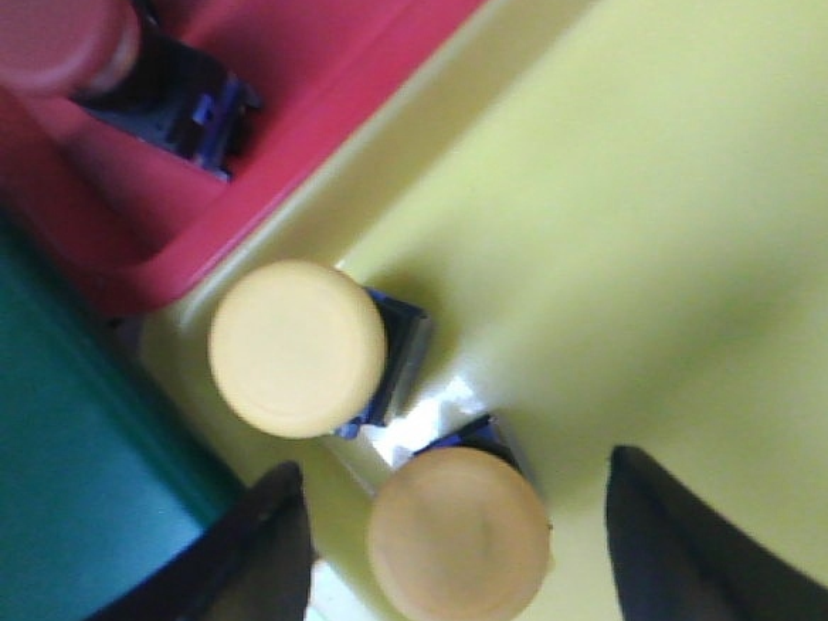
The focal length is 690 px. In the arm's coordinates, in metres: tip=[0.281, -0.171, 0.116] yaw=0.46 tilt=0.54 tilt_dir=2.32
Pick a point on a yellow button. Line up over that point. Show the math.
Yellow button: pixel (460, 538)
Going straight down, the gripper lands at: (480, 496)
Gap right in the picture ~ -0.005 m
Gap up in the picture ~ -0.008 m
Picture right, in the arm's axes = (cos(yaw), sin(yaw)) = (cos(0.46), sin(0.46)) = (0.896, 0.444)
Picture up, in the arm's axes = (-sin(yaw), cos(yaw)) = (-0.444, 0.896)
Move = gap right * picture right + gap up * picture up = -0.005 * (0.896, 0.444) + (-0.008) * (-0.444, 0.896) = (-0.001, -0.009) m
New position = tip + move = (0.281, -0.171) + (-0.001, -0.009) = (0.280, -0.180) m
Length of the move = sqrt((-0.001)**2 + (-0.009)**2) = 0.009 m
Already lined up (within 0.02 m)? 0.009 < 0.02, so yes
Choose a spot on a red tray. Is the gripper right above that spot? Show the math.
Red tray: pixel (333, 94)
Going straight down, the gripper lands at: (480, 496)
Gap right in the picture ~ -0.042 m
Gap up in the picture ~ 0.106 m
Picture right, in the arm's axes = (cos(yaw), sin(yaw)) = (cos(0.46), sin(0.46)) = (0.896, 0.444)
Picture up, in the arm's axes = (-sin(yaw), cos(yaw)) = (-0.444, 0.896)
Move = gap right * picture right + gap up * picture up = -0.042 * (0.896, 0.444) + 0.106 * (-0.444, 0.896) = (-0.085, 0.076) m
New position = tip + move = (0.281, -0.171) + (-0.085, 0.076) = (0.196, -0.095) m
Length of the move = sqrt((-0.085)**2 + 0.076**2) = 0.114 m
Lined up (within 0.02 m)? 0.114 >= 0.02, so no
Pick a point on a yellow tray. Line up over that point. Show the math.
Yellow tray: pixel (681, 236)
Going straight down, the gripper lands at: (480, 496)
Gap right in the picture ~ 0.053 m
Gap up in the picture ~ 0.069 m
Picture right, in the arm's axes = (cos(yaw), sin(yaw)) = (cos(0.46), sin(0.46)) = (0.896, 0.444)
Picture up, in the arm's axes = (-sin(yaw), cos(yaw)) = (-0.444, 0.896)
Move = gap right * picture right + gap up * picture up = 0.053 * (0.896, 0.444) + 0.069 * (-0.444, 0.896) = (0.017, 0.085) m
New position = tip + move = (0.281, -0.171) + (0.017, 0.085) = (0.298, -0.086) m
Length of the move = sqrt(0.017**2 + 0.085**2) = 0.087 m
Already lined up (within 0.02 m)? 0.087 >= 0.02, so no
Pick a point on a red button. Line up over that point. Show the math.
Red button: pixel (56, 40)
Going straight down, the gripper lands at: (480, 496)
Gap right in the picture ~ -0.089 m
Gap up in the picture ~ 0.100 m
Picture right, in the arm's axes = (cos(yaw), sin(yaw)) = (cos(0.46), sin(0.46)) = (0.896, 0.444)
Picture up, in the arm's axes = (-sin(yaw), cos(yaw)) = (-0.444, 0.896)
Move = gap right * picture right + gap up * picture up = -0.089 * (0.896, 0.444) + 0.100 * (-0.444, 0.896) = (-0.124, 0.050) m
New position = tip + move = (0.281, -0.171) + (-0.124, 0.050) = (0.157, -0.121) m
Length of the move = sqrt((-0.124)**2 + 0.050**2) = 0.134 m
Already lined up (within 0.02 m)? 0.134 >= 0.02, so no
